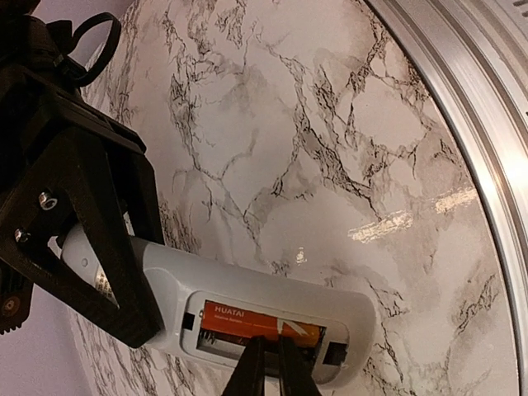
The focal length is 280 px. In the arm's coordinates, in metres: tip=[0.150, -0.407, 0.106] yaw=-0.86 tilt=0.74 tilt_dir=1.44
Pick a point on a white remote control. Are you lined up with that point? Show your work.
White remote control: pixel (247, 289)
Going straight down, the gripper lands at: (271, 348)
Gap right in the image ≈ -0.007 m
Gap up in the image ≈ 0.024 m
Image right, in the arm's axes = (cos(yaw), sin(yaw)) = (cos(-0.86), sin(-0.86)) = (0.652, -0.758)
Image up, in the arm's axes = (-sin(yaw), cos(yaw)) = (0.758, 0.652)
Move = gap right × image right + gap up × image up = -0.007 × (0.652, -0.758) + 0.024 × (0.758, 0.652) = (0.014, 0.021) m
Goal = tip + move = (0.150, -0.407) + (0.014, 0.021) = (0.164, -0.386) m
Length of the move = √(0.014² + 0.021²) = 0.025 m
Lined up (within 0.02 m)? 0.025 ≥ 0.02, so no
